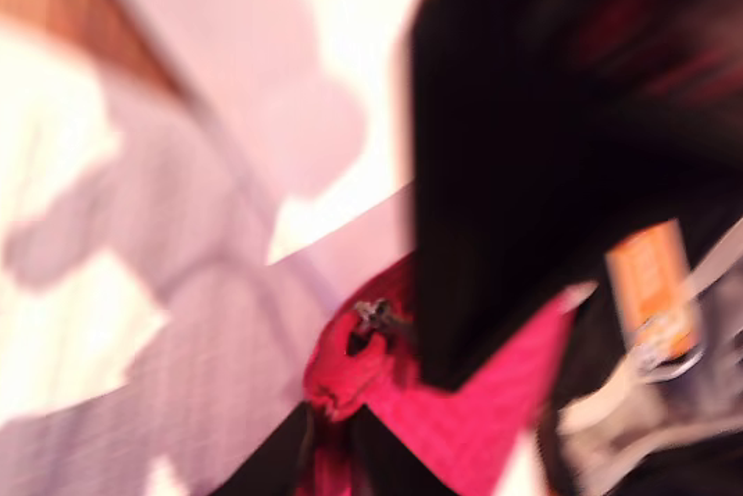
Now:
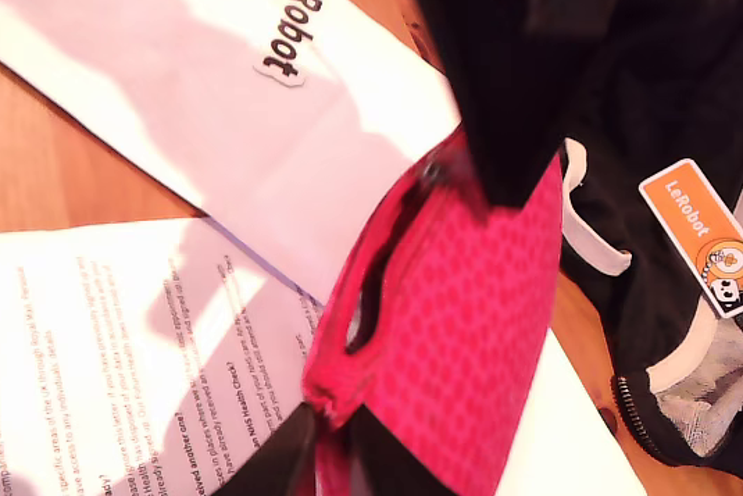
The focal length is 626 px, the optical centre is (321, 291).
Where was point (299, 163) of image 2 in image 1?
[306, 82]
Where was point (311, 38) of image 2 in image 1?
out of view
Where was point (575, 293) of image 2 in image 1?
hidden
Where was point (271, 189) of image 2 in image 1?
[270, 99]
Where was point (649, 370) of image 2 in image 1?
[562, 410]
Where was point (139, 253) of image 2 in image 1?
[107, 111]
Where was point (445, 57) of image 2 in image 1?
moved
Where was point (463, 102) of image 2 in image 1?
moved
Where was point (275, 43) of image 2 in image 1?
out of view
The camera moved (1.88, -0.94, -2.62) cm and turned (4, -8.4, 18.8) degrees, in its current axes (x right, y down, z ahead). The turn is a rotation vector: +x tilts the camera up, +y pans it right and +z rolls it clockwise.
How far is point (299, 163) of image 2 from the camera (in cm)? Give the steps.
Same point in image 1: (306, 82)
Lens distortion: small
Corrected for the turn = (306, 82) rotated by (-4, 8.4, -18.8) degrees = (337, 130)
Parallax in x = 337 - 299 = 38 px
Pixels from centre = 337 - 321 = 16 px
Depth = (focal length * move right - pixels from centre * move ahead) / parallax = (626 * 1.88 - 16 * (-2.62)) / 38 = (1176.88 - (-41.92)) / 38 = 1218.8 / 38 = 32.1 cm
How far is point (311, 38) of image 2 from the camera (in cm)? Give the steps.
Same point in image 1: out of view, so can't triangulate
Depth ~ 36.5 cm
